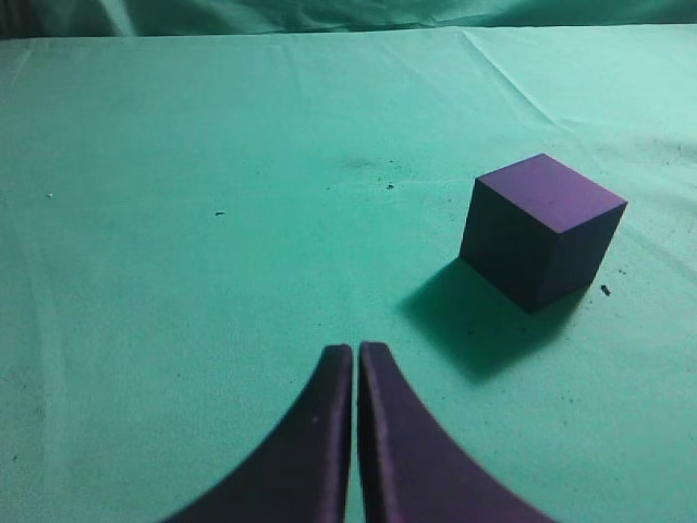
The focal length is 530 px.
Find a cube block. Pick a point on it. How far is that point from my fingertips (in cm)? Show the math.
Where the fingertips would meet: at (358, 384), depth ≈ 12.0 cm
Cube block: at (542, 229), depth ≈ 27.6 cm
Forward = object depth − fingertip depth = 27.6 − 12.0 = 15.6 cm
Right of the fingertips ≈ 9.8 cm
Down from the fingertips ≈ -3.9 cm
Straight-line distance = √(forward² + right² + down²) = √(15.6² + 9.8² + (-3.9)²) = 18.8 cm
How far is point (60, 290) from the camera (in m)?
0.318
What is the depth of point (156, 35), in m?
0.661
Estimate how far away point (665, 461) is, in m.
0.241
